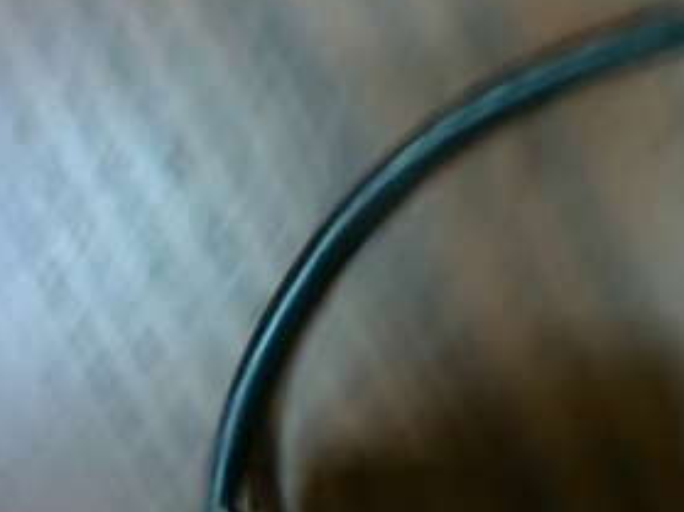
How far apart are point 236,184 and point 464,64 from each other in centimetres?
3.2

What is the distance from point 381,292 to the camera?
0.331ft

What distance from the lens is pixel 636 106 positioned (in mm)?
89

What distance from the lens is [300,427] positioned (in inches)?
4.22

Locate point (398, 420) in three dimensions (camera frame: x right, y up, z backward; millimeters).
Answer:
(8, -21, -104)

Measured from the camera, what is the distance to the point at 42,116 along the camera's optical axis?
0.352 feet

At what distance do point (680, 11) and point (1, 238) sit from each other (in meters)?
0.089

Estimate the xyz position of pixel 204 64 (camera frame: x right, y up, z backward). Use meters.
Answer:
(-0.016, 0.023, -0.101)

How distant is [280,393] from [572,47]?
0.057 m

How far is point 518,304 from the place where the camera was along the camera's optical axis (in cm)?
9.7

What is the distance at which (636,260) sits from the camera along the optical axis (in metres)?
0.092

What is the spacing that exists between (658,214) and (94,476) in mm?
83

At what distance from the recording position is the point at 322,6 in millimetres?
96

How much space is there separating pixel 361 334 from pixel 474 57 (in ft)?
0.122

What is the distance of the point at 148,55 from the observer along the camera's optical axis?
0.103 meters

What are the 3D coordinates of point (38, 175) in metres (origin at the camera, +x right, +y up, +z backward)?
(-0.037, 0.010, -0.109)

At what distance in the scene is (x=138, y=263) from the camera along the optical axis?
108mm

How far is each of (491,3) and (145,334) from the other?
6.1cm
